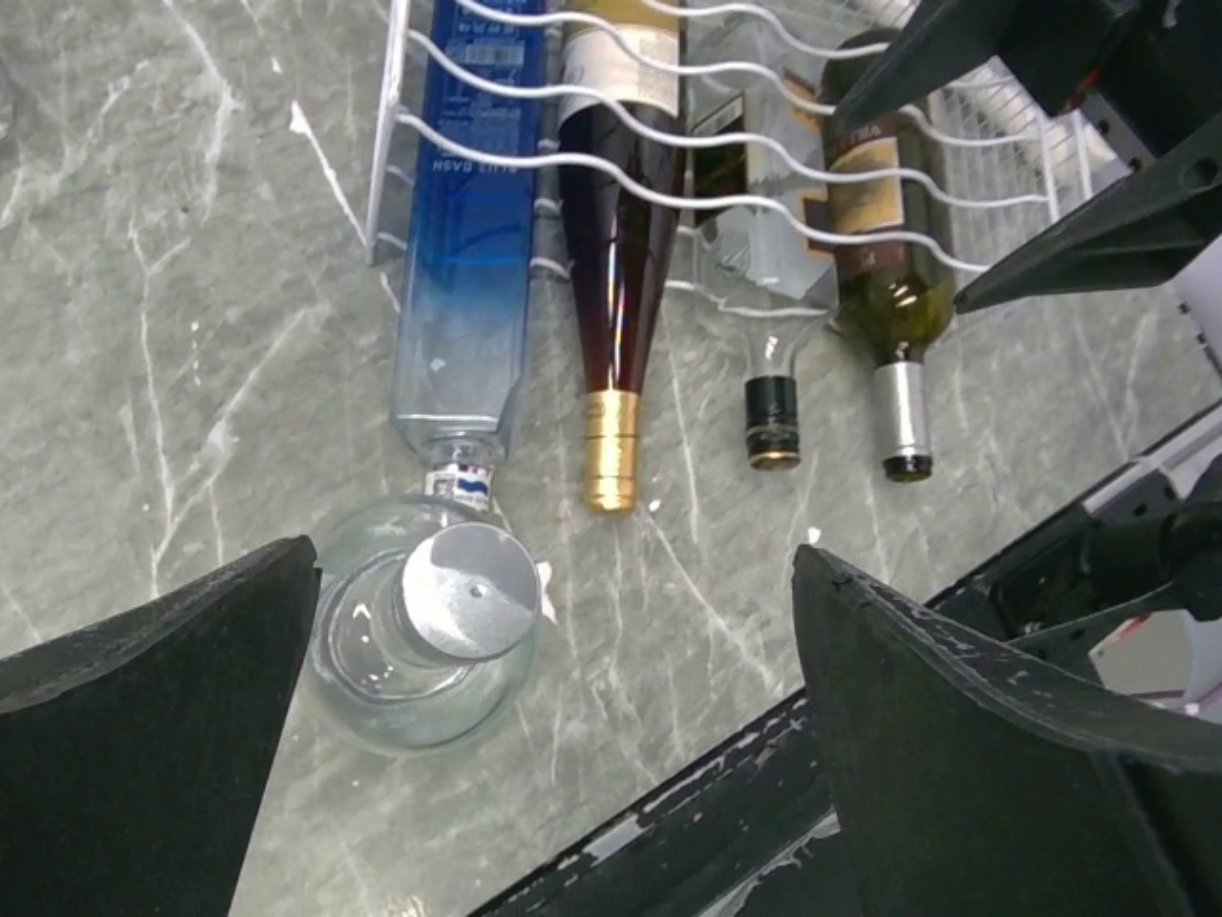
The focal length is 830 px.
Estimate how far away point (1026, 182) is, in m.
0.618
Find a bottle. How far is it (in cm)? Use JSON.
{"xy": [619, 228], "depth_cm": 44.7}
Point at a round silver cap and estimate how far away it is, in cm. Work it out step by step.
Pixel: (472, 587)
Edges: (404, 609), (537, 575)
Span in the image = √((537 − 404)² + (609 − 575)²) = 137 px
Physical span ≈ 3.2 cm
Depth = focal length × physical span ÷ span in the image = 830 × 3.2 ÷ 137 = 19.4 cm
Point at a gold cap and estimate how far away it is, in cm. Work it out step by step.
Pixel: (613, 405)
Edges: (611, 390), (611, 511)
Span in the image = 511 − 390 = 121 px
Physical span ≈ 6.4 cm
Depth = focal length × physical span ÷ span in the image = 830 × 6.4 ÷ 121 = 43.9 cm
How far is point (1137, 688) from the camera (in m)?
0.562
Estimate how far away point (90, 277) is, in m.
0.409
